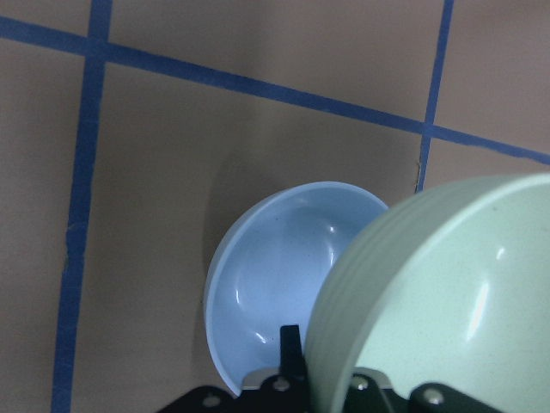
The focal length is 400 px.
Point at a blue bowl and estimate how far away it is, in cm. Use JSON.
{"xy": [275, 285], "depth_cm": 26.3}
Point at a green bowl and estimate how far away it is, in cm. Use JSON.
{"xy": [447, 293], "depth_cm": 16.0}
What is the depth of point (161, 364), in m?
0.246
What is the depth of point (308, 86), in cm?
26.4
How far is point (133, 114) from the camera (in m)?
0.219
